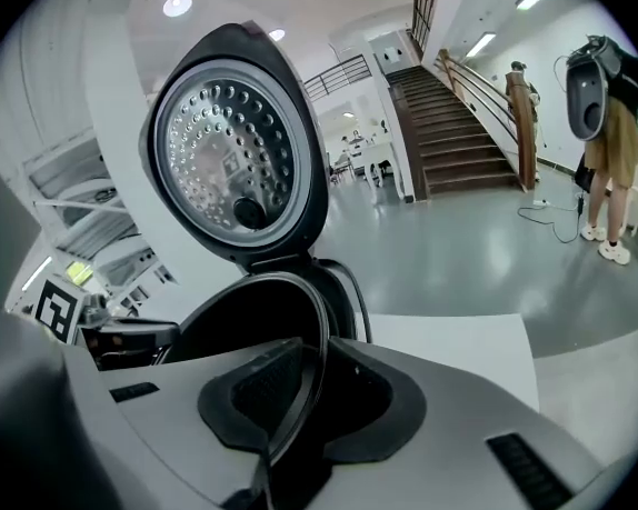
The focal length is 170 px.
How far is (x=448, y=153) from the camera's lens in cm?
172.7

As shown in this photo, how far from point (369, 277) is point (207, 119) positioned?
129.8cm

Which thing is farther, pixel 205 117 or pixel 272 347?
pixel 205 117

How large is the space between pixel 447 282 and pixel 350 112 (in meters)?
5.21

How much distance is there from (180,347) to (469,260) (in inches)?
58.33

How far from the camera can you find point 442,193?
1756 mm

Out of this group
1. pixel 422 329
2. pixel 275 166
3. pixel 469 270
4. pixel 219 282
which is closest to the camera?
pixel 275 166

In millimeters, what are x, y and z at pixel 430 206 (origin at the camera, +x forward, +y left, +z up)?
(1671, -1266, 557)

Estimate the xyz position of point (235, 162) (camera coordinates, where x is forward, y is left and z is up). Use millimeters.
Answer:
(163, 94, 104)

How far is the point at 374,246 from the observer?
5.125 feet

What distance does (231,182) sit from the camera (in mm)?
181

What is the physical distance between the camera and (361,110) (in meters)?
3.67

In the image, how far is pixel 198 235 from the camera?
23.7cm

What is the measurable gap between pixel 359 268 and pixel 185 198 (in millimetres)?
1335

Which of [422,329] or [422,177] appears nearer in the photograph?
[422,329]

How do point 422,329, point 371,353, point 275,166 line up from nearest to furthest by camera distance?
point 371,353
point 275,166
point 422,329

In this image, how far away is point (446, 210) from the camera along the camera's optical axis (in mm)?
1491

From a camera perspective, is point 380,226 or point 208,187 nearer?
point 208,187

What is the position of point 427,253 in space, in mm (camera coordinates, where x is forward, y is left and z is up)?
(1191, -851, 11)

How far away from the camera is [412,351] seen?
233mm

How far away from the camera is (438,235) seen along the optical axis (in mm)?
1290

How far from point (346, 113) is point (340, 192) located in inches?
109.00

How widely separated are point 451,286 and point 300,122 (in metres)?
1.20
